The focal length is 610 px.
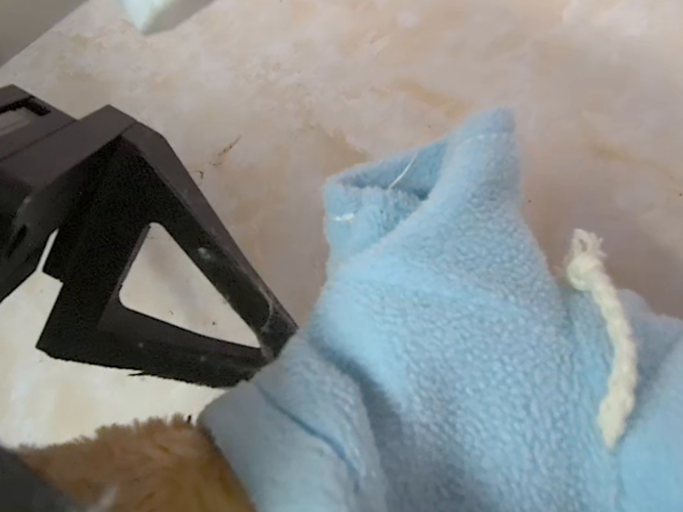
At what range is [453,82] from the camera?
32.1 centimetres

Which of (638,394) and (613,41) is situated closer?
(638,394)

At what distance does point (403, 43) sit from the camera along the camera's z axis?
1.159 feet

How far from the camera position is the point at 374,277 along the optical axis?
130mm

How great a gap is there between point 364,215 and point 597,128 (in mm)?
177

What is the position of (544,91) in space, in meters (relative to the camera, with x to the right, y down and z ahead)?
(0.100, -0.076, 0.295)

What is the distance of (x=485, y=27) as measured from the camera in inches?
13.21

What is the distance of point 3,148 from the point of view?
0.123m

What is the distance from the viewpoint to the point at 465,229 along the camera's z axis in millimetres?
130

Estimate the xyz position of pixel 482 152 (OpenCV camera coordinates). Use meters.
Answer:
(0.032, -0.022, 0.137)

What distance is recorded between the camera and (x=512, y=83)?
0.305 m

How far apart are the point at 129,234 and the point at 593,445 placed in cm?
12.4

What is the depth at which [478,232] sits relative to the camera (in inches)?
5.15

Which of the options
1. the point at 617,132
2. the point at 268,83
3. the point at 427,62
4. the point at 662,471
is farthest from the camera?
the point at 268,83

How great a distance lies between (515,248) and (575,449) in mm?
40

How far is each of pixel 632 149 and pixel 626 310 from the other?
0.156 metres

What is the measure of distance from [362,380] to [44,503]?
6.0cm

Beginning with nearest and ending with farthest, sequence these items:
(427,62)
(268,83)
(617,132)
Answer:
1. (617,132)
2. (427,62)
3. (268,83)

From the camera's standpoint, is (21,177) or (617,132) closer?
(21,177)

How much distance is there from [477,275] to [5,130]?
104mm

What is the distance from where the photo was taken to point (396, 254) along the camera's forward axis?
0.426 feet

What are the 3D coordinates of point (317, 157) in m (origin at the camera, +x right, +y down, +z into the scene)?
(-0.013, -0.050, 0.327)

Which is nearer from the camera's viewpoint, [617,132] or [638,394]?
[638,394]
